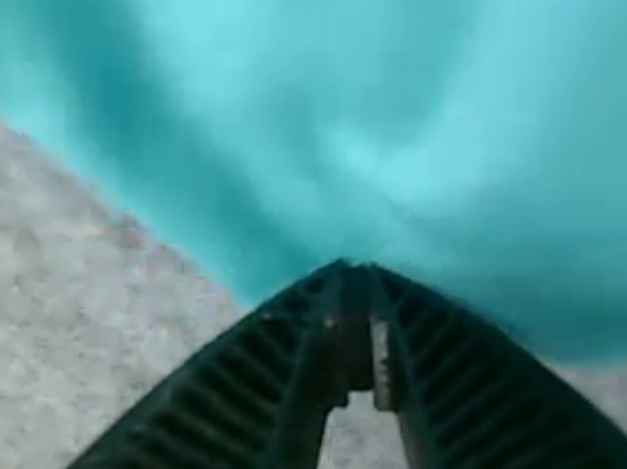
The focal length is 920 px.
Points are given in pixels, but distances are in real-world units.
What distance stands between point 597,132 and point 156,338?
83mm

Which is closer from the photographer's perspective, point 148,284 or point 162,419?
point 162,419

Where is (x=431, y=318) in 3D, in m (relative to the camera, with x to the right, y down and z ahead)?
(0.015, 0.011, 0.117)

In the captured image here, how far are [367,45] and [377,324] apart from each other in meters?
0.035

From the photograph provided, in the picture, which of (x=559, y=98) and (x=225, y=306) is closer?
(x=559, y=98)

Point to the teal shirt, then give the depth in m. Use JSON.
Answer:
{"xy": [567, 1], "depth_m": 0.099}

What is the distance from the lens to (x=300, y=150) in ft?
0.406

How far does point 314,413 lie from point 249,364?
0.010 m

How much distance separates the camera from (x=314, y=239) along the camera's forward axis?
0.134 meters

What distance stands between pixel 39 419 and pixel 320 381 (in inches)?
3.47

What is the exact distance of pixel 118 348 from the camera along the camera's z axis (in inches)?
6.42

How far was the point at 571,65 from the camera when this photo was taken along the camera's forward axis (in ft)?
0.341

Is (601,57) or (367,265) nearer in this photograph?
(601,57)

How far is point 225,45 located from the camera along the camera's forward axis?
0.115 metres

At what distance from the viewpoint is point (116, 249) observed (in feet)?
0.479

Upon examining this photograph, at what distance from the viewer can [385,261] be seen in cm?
13.0

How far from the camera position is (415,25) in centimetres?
10.6

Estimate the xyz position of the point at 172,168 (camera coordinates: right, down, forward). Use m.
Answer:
(-0.019, -0.009, 0.132)
